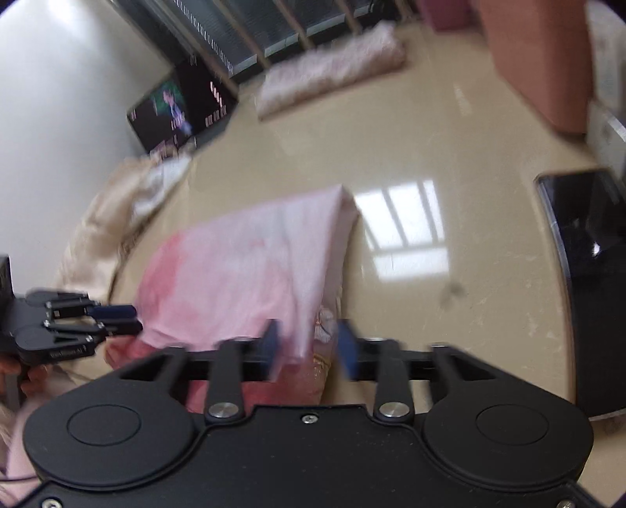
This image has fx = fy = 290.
How much distance separates the camera from the point at (385,491)?
[1] 19 mm [2] 10 mm [3] 6 mm [4] 34 mm
Answer: [4] 34 mm
So how far away from us is the point at (193,135) in this picture?
[1] 1908 mm [2] 665 mm [3] 1126 mm [4] 3233 mm
Answer: [2] 665 mm
please estimate depth for the point at (355,95)
[1] 370 mm [2] 928 mm [3] 1470 mm [4] 586 mm
Answer: [1] 370 mm
